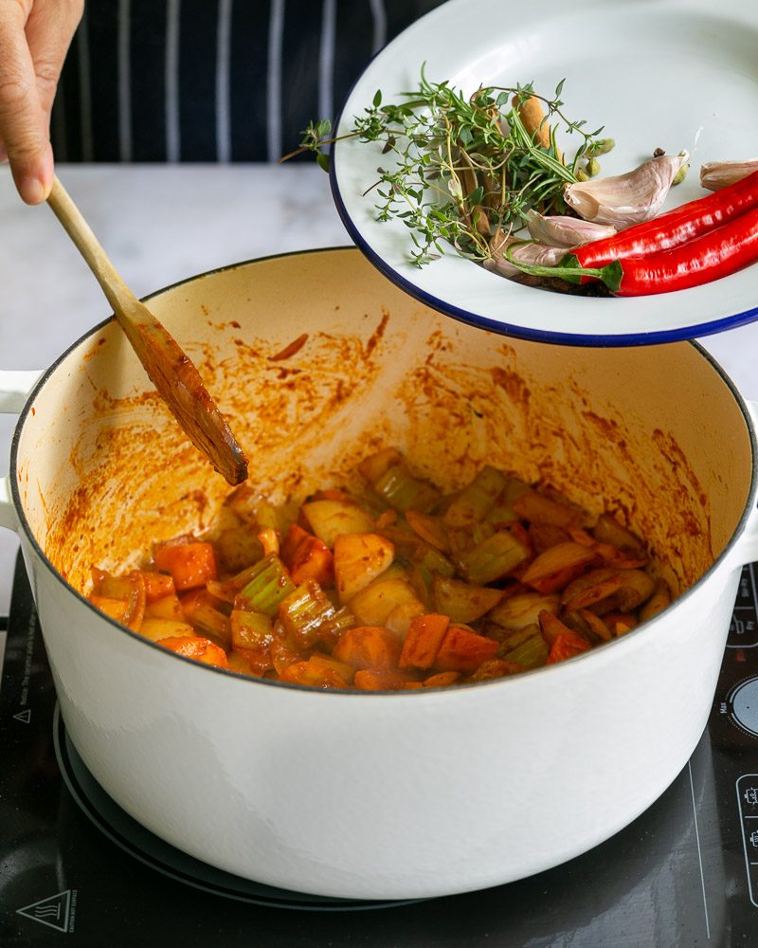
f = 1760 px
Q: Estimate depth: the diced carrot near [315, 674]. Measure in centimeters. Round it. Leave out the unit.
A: 62
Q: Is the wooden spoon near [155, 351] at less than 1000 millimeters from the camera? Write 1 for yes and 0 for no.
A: 1
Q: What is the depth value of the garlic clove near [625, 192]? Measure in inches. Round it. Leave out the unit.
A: 23
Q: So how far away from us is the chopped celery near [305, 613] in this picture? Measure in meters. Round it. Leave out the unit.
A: 0.67
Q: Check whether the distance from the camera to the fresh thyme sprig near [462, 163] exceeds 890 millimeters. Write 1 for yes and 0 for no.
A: 0
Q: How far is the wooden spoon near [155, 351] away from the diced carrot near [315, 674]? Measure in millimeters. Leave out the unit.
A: 127
